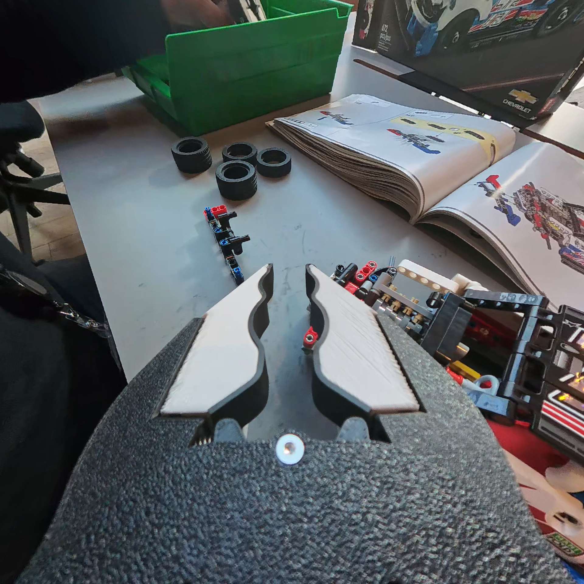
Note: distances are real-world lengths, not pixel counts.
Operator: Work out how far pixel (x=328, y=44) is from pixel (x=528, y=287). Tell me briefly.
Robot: The distance separating pixel (x=328, y=44) and pixel (x=528, y=287) is roughly 16.6 in.
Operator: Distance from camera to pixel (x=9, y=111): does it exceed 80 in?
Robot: Nope.
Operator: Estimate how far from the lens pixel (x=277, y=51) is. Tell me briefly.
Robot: Pixel (x=277, y=51) lies at roughly 12.9 in from the camera.
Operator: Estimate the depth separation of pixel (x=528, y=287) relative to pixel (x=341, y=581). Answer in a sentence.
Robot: Subtracting the depth of pixel (x=341, y=581) from that of pixel (x=528, y=287) gives 6.4 in.
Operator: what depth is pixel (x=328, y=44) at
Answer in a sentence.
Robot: Seen from the camera, pixel (x=328, y=44) lies at a depth of 14.3 in.
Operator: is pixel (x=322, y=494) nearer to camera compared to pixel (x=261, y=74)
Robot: Yep.
